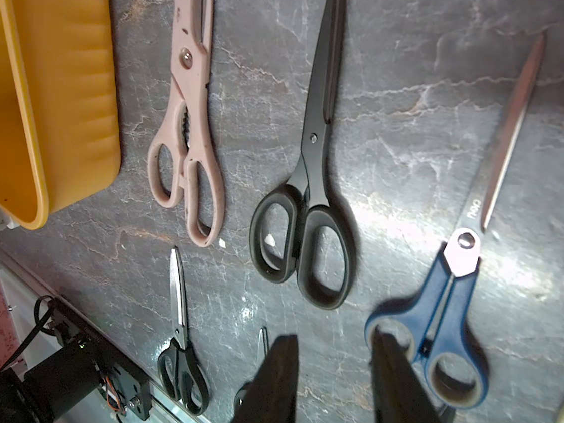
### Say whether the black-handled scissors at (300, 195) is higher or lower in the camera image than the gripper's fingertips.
higher

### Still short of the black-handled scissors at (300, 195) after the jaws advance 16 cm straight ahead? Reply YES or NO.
NO

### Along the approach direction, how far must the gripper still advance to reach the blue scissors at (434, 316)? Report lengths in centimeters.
6.1

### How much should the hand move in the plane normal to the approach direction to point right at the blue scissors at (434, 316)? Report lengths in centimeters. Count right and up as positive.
(+5.3, -5.5)

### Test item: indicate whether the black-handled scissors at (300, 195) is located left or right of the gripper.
left

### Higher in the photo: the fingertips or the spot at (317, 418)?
the fingertips

